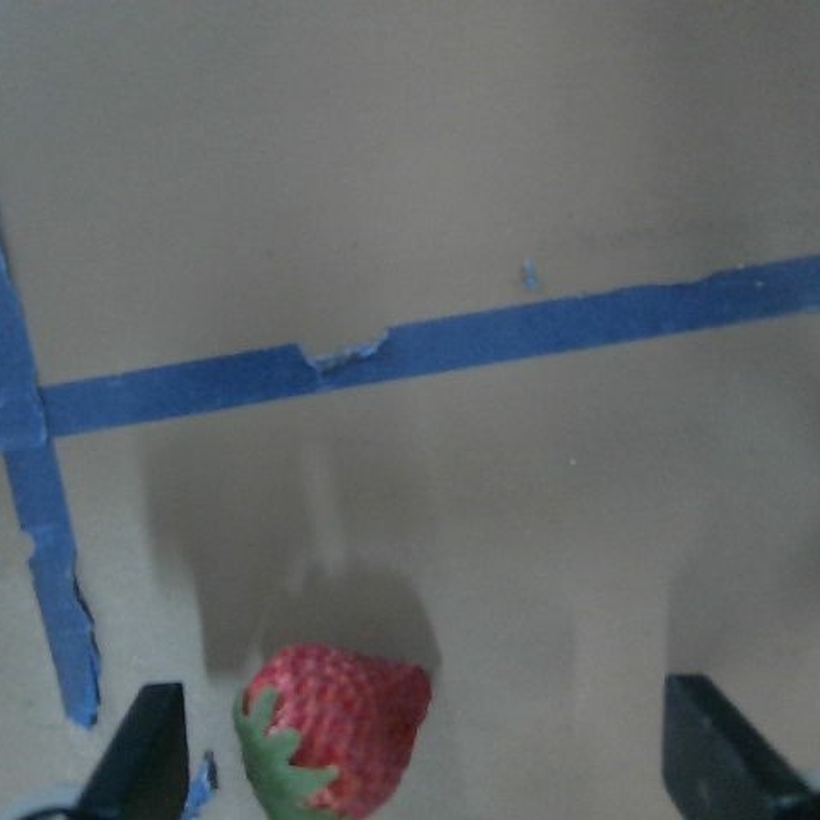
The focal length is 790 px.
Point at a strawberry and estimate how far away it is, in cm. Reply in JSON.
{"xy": [328, 718], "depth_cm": 13.2}
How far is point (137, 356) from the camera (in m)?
0.15
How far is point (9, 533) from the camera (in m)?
0.15
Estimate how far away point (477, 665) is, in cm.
15.6
